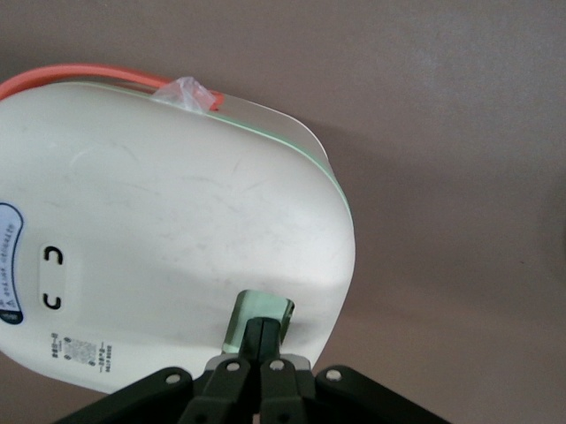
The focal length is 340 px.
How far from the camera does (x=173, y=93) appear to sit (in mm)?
140

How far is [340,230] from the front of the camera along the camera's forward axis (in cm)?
14.6

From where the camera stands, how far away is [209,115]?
0.142 metres

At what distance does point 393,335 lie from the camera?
0.377 m

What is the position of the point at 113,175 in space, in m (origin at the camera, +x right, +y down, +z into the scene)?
(-0.067, -0.014, 0.130)

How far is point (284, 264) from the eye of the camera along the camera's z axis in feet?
0.469

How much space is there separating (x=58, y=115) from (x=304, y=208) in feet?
0.329

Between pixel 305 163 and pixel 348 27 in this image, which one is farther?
pixel 348 27

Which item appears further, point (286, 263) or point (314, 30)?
point (314, 30)

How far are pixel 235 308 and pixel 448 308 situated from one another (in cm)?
29.3

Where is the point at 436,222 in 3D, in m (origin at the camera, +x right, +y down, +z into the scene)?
(0.143, 0.009, 0.324)

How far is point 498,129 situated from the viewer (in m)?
0.290

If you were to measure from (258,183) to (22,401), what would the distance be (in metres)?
0.508

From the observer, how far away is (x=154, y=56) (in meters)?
0.279

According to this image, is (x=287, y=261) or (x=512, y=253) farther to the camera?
(x=512, y=253)

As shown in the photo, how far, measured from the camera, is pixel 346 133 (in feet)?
0.973

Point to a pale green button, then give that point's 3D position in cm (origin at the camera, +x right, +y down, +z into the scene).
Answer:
[242,310], at (-1.9, 4.3, 15.0)

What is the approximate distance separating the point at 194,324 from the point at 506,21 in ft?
1.012
